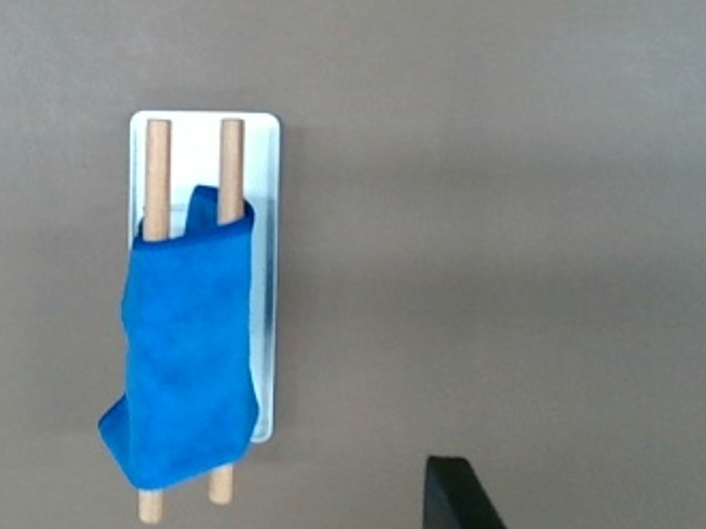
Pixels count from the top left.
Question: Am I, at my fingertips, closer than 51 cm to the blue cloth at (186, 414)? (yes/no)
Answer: Yes

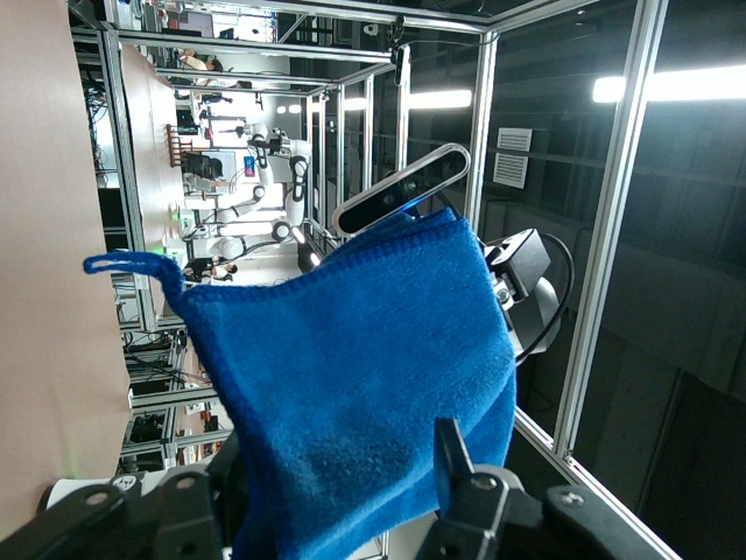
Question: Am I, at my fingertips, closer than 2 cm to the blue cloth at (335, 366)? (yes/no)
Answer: No

